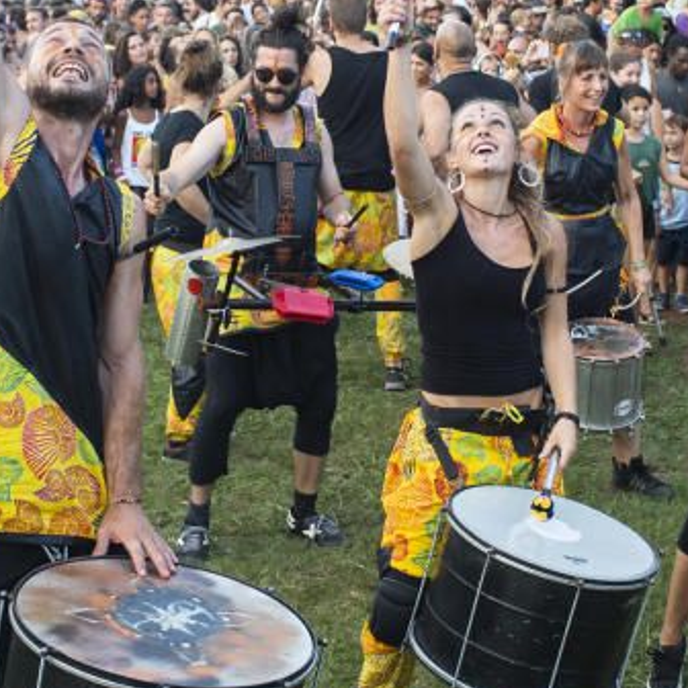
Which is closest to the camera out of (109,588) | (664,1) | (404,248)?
(109,588)

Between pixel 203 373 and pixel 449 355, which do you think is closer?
pixel 449 355

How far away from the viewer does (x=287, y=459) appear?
7.16 m

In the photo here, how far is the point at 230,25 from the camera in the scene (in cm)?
1544

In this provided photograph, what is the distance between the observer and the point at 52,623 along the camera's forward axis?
9.44ft

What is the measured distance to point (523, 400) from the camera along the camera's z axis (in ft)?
14.0

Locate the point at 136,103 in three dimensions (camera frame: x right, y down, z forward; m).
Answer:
(-1.40, -1.62, 9.87)

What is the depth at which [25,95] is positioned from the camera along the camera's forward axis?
321 cm

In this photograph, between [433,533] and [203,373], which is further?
[203,373]

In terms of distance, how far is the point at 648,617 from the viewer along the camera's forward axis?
5.35 meters

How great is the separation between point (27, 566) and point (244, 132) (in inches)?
123

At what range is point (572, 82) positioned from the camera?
21.5 feet

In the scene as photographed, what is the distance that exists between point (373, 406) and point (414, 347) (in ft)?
4.32

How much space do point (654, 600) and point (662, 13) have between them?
10.8 metres

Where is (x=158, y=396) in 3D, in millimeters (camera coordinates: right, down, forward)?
(-1026, 285, 8238)

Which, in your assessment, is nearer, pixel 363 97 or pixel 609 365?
pixel 609 365

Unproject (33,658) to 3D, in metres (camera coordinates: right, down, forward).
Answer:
(-0.58, 0.59, 2.83)

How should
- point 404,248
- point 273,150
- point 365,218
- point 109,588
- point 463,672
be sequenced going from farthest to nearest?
point 365,218 > point 273,150 > point 404,248 > point 463,672 > point 109,588

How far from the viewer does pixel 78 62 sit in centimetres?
318

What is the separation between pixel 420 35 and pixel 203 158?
648cm

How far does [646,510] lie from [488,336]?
2.60m

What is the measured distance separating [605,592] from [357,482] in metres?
3.40

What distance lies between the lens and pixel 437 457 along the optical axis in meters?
4.16
